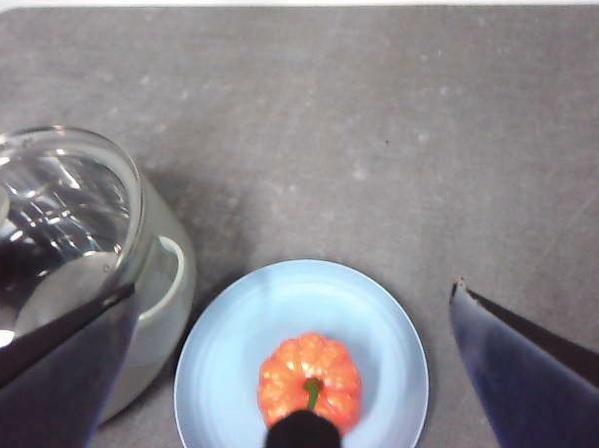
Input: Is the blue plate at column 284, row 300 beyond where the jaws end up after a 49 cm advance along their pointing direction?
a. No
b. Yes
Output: a.
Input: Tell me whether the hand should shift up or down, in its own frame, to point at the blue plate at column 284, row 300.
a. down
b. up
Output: a.
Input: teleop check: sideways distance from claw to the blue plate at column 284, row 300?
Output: 1.0 cm to the left.
